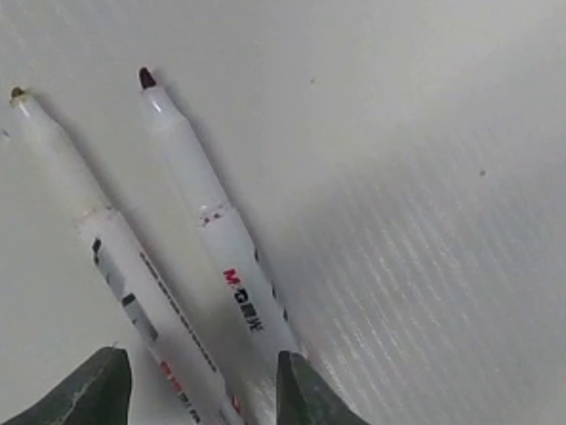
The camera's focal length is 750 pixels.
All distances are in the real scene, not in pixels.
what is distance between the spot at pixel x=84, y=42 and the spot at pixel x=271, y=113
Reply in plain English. Measured point to point, the spot at pixel x=84, y=42 and the spot at pixel x=271, y=113 are 4.1 cm apart.
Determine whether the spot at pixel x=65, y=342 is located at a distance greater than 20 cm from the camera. no
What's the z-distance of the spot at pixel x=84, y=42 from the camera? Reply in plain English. The spot at pixel x=84, y=42 is at a depth of 15.0 cm.
